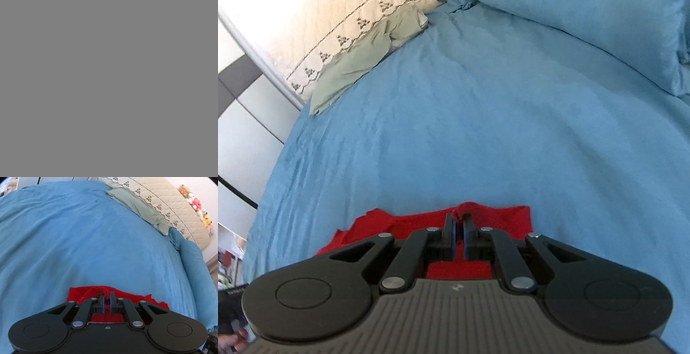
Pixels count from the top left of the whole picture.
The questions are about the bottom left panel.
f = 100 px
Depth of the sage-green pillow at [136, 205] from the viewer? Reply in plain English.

Somewhere near 685 millimetres.

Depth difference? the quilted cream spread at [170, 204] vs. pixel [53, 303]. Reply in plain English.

709 millimetres farther.

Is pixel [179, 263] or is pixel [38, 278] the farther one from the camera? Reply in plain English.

Pixel [179, 263] is farther.

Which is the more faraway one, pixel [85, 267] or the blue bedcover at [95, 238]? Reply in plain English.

It would be the blue bedcover at [95, 238].

